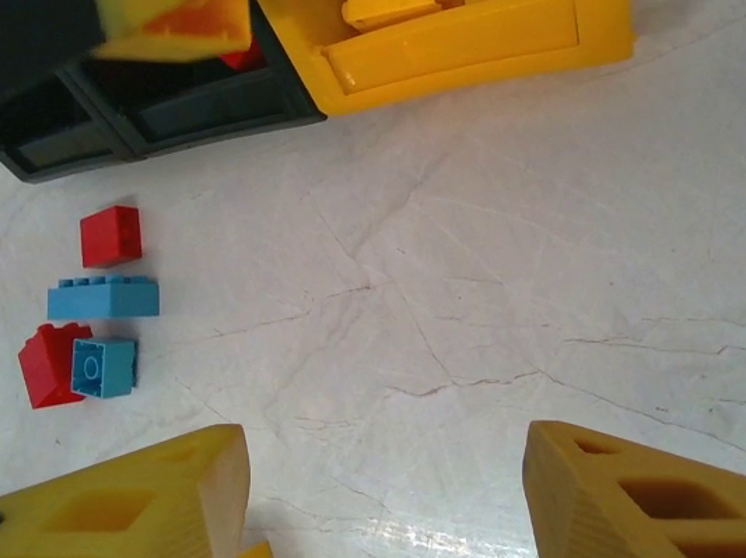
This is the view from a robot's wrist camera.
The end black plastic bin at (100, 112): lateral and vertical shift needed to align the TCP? left: 5.5 inches, up: 0.5 inches
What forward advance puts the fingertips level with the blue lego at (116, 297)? 7.5 inches
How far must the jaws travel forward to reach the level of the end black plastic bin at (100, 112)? 8.2 inches
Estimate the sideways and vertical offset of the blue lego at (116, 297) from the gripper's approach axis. left: 5.7 inches, down: 3.4 inches
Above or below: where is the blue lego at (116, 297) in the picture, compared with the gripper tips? above
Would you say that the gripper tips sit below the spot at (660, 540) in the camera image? no
